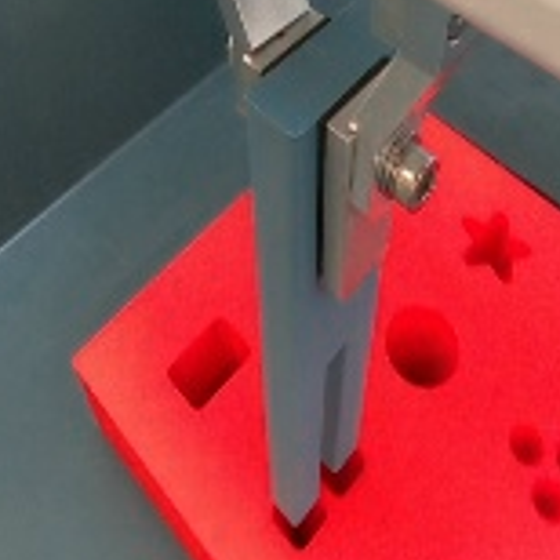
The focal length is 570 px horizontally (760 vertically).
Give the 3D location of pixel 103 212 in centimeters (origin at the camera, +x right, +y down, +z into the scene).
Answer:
(-11.6, -3.3, 38.0)

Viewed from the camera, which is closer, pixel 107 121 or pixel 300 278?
pixel 300 278

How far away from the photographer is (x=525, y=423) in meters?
0.246

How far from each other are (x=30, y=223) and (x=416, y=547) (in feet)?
0.950

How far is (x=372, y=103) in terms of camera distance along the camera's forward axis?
115 millimetres

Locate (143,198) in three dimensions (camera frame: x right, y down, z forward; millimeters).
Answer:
(-91, -41, 387)

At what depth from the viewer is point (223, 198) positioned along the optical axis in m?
0.386

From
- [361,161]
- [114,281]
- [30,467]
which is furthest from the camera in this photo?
[114,281]

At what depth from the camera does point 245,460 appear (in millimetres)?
240

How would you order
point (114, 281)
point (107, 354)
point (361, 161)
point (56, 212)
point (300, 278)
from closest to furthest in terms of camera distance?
point (361, 161) < point (300, 278) < point (107, 354) < point (114, 281) < point (56, 212)

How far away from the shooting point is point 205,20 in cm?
43.1

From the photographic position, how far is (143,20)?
396 millimetres

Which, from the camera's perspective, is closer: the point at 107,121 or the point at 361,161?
the point at 361,161

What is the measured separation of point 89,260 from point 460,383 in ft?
0.763

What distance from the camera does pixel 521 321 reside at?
273 millimetres

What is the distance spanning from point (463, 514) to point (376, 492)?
0.036 m

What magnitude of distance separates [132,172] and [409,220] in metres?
0.197

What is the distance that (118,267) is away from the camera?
35.7 cm

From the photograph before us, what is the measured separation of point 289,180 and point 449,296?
0.597ft

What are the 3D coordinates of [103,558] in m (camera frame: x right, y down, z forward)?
(-0.086, 0.102, 0.268)

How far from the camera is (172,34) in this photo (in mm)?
416

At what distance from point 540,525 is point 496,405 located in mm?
44

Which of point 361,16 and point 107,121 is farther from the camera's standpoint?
point 107,121
